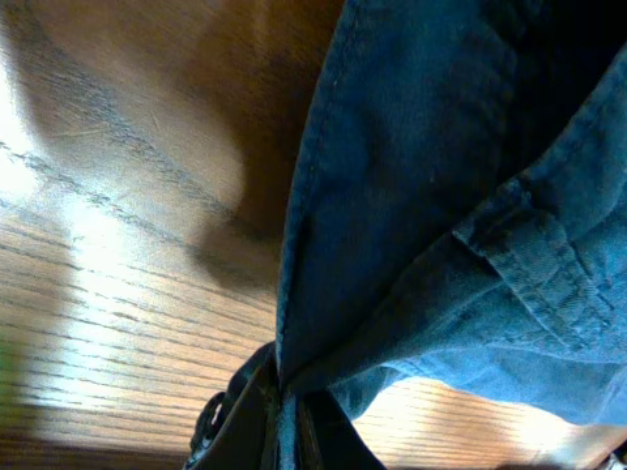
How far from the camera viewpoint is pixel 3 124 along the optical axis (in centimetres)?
8.6

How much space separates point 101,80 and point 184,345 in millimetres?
92

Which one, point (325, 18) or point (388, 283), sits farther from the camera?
point (388, 283)

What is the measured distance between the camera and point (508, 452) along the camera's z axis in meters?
0.380

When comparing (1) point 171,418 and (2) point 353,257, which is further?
(1) point 171,418

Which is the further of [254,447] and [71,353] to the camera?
[71,353]

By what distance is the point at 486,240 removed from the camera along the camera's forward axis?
0.138 metres

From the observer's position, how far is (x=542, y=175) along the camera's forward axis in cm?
14.0

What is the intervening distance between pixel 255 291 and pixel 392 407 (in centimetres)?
13.6

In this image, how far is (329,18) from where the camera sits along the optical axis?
103 mm

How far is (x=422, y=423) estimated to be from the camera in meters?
0.267

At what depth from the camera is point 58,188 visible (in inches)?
3.88

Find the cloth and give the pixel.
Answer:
[290,380]

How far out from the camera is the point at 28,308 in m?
0.113

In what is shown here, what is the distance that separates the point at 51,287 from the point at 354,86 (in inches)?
3.87

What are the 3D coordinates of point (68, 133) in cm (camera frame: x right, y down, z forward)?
(-5.6, -2.3, 9.3)

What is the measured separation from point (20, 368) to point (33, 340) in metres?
0.013

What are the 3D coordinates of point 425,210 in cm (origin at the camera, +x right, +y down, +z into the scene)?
(3.4, -0.7, 13.4)
